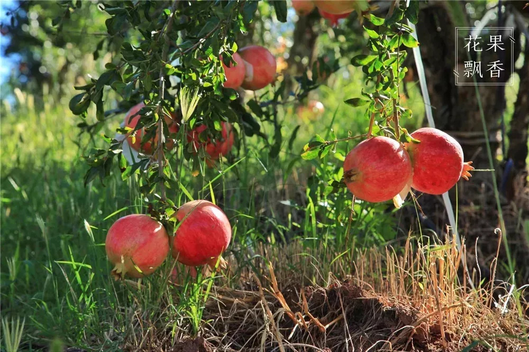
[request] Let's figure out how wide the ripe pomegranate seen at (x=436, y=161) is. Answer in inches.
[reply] 3.5 inches
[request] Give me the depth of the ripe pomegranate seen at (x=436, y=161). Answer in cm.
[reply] 119.9 centimeters
